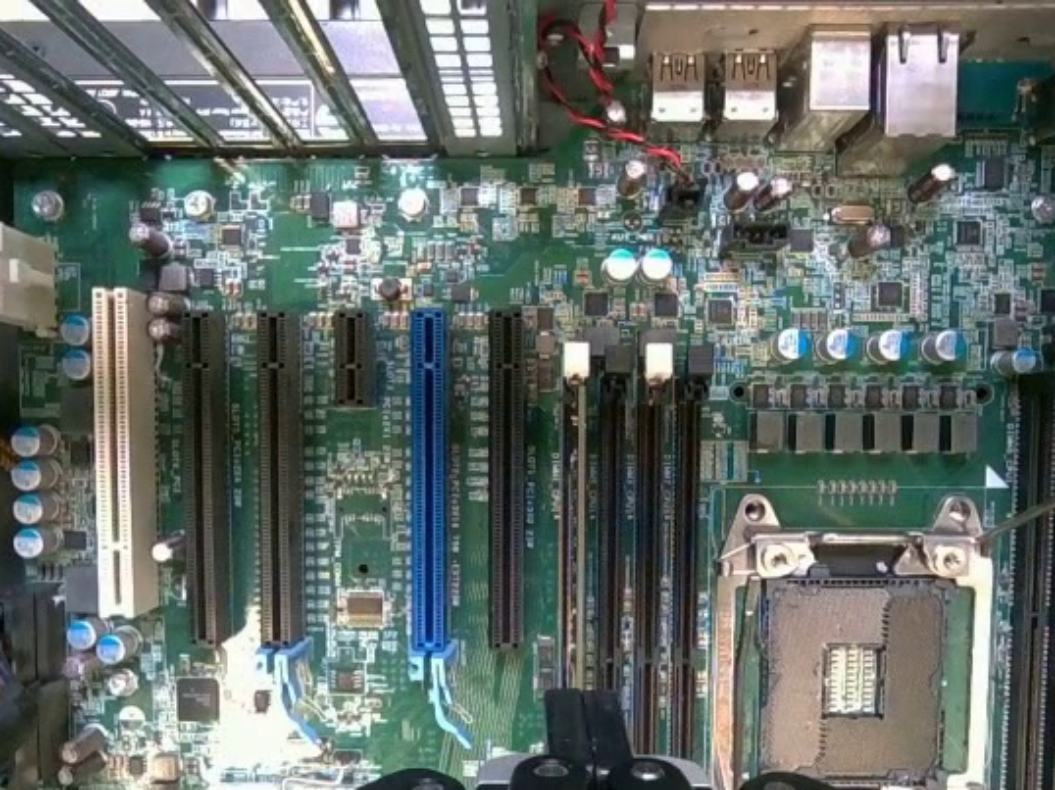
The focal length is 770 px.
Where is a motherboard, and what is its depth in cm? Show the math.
Pixel: (430, 442)
Endpoints: (26, 507), (1019, 452)
Size in the image = sqrt((1019 - 26)**2 + (507 - 452)**2) = 995 px
Real size ~ 26.9 cm
Depth = focal length * real size / size in the image = 770 * 26.9 / 995 = 20.8 cm
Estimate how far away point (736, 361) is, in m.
0.21
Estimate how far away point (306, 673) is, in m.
0.22
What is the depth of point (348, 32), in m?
0.15
